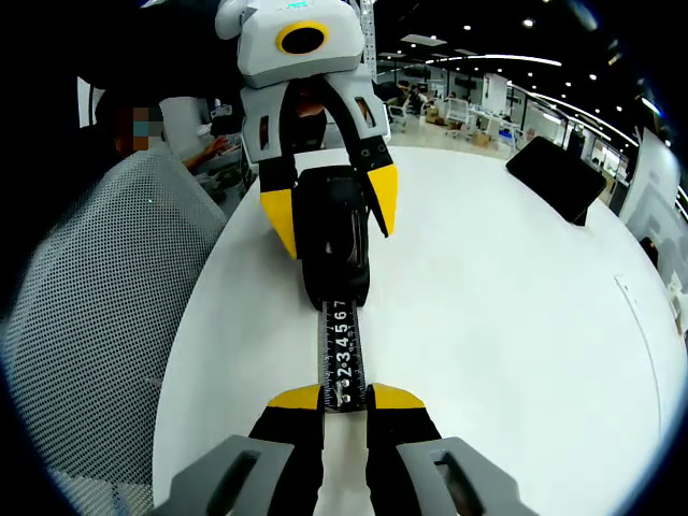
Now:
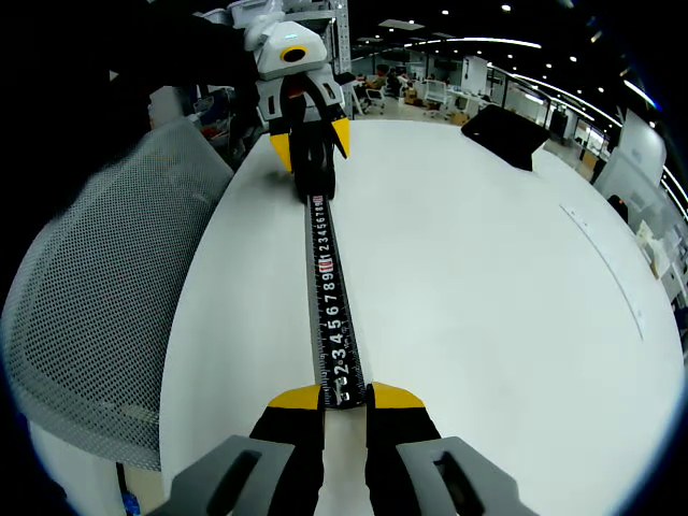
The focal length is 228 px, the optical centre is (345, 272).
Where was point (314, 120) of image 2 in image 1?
[335, 165]
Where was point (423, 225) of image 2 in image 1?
[485, 361]
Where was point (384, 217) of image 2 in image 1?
[434, 348]
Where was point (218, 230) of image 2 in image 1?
[196, 330]
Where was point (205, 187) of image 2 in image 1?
[187, 245]
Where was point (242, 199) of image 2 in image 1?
[230, 276]
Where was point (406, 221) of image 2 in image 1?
[464, 356]
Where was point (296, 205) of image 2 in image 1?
[302, 309]
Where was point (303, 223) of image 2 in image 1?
[312, 350]
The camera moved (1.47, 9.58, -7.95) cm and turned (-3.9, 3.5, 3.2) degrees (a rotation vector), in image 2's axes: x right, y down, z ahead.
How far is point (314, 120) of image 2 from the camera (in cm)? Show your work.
In image 1: (335, 165)
Lens distortion: too large to triangulate
Estimated depth ≈ 22.6 cm
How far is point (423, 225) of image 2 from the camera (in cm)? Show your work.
In image 1: (485, 361)
Lens distortion: too large to triangulate
Estimated depth ≈ 21.8 cm
